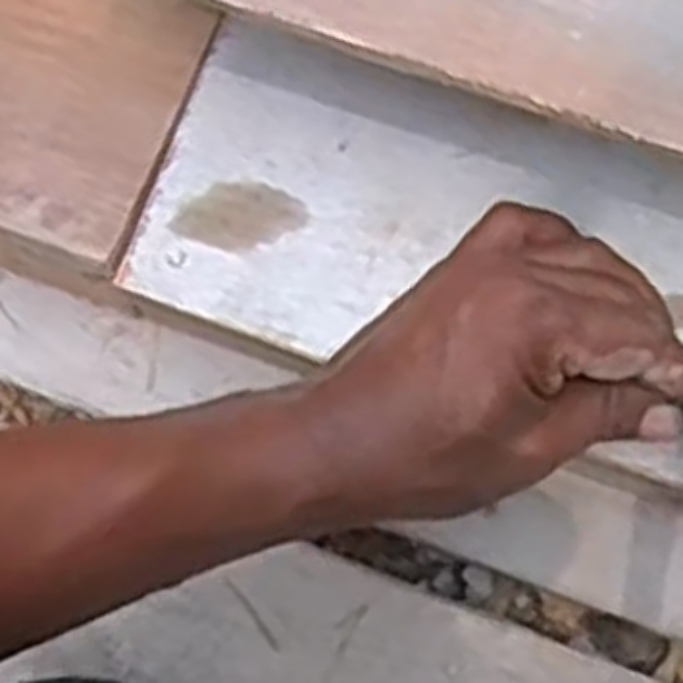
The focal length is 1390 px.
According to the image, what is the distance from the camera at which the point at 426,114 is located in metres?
0.492

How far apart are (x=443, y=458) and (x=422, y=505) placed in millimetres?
18

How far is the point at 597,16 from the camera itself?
15.95 inches

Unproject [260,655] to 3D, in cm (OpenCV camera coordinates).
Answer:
(-2.9, 11.6, 53.7)

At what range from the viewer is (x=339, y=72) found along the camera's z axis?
1.632 feet

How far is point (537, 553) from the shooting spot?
53.4cm

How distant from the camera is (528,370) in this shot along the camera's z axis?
16.00 inches

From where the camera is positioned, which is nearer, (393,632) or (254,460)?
(254,460)

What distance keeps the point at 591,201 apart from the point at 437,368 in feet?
0.352

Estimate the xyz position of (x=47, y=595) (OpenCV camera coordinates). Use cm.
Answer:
(-7.5, 6.5, 37.5)

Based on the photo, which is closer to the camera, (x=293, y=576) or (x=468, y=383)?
(x=468, y=383)

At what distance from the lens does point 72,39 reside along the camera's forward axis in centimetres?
50.3

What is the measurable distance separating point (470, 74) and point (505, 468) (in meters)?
0.119

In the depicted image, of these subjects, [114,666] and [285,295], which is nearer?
[285,295]

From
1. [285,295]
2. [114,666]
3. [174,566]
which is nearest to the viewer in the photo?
[174,566]

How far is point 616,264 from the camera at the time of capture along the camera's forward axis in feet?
1.482

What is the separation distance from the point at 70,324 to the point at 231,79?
129 millimetres

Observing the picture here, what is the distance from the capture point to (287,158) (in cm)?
49.3

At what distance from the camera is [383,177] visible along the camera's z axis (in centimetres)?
48.8

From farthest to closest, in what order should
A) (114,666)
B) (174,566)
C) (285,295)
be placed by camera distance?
(114,666) > (285,295) > (174,566)

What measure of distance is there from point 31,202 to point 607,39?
0.686ft

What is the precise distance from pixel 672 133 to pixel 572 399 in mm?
87

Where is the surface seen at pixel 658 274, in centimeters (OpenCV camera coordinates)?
(10.9, -2.3, 47.4)
